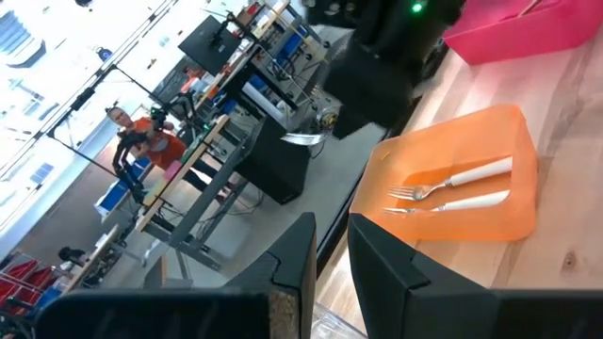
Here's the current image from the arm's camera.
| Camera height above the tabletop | 28.8 cm |
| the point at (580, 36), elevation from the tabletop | 1.5 cm |
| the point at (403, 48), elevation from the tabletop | 19.9 cm |
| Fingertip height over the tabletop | 22.5 cm |
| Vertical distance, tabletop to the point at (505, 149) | 1.6 cm |
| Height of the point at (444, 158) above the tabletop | 1.7 cm |
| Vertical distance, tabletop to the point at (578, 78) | 0.0 cm |
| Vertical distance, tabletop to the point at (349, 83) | 22.3 cm |
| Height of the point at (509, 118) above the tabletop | 5.3 cm |
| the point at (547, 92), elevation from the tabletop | 0.0 cm |
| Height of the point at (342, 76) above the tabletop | 22.9 cm |
